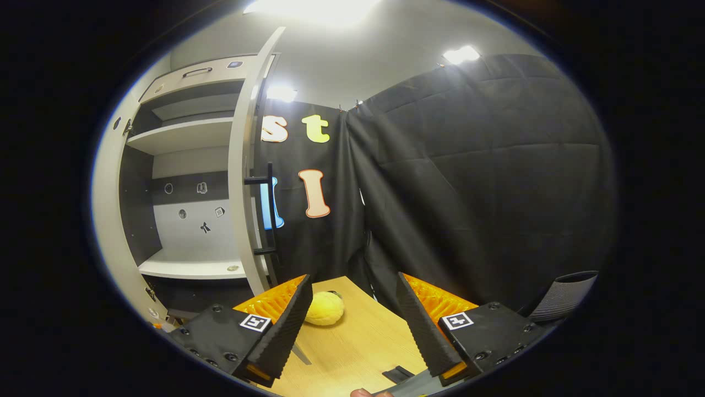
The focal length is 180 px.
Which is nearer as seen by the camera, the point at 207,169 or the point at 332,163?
the point at 207,169

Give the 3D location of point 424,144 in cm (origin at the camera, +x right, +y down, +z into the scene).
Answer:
(34.6, -31.9, 75.0)

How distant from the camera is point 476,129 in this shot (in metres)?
0.529

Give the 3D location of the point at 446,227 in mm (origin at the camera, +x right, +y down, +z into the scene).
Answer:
(424, 126, 703)

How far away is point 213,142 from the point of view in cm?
39.9

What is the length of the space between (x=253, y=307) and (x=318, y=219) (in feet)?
3.026

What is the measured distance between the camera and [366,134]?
1058 millimetres

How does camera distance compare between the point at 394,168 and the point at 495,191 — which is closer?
the point at 495,191

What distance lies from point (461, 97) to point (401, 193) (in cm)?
64.3

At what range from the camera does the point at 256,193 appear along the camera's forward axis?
1.237 feet

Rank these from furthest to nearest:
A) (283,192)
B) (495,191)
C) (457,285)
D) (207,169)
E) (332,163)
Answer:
1. (332,163)
2. (283,192)
3. (457,285)
4. (495,191)
5. (207,169)

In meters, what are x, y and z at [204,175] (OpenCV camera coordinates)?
(-0.510, -0.106, 0.438)

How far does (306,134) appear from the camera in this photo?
102.2 cm

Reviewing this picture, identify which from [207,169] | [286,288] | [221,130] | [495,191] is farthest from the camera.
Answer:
[495,191]

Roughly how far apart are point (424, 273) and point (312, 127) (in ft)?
3.939

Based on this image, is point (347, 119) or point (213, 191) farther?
point (347, 119)

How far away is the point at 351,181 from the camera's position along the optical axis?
3.723 feet

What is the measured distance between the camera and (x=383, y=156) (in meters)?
0.955

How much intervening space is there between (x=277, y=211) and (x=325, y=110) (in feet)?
3.057

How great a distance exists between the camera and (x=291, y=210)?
0.881 m

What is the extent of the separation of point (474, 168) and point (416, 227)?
0.440 metres

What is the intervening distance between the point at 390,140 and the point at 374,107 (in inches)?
13.25

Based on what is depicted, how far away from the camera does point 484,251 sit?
56.2cm
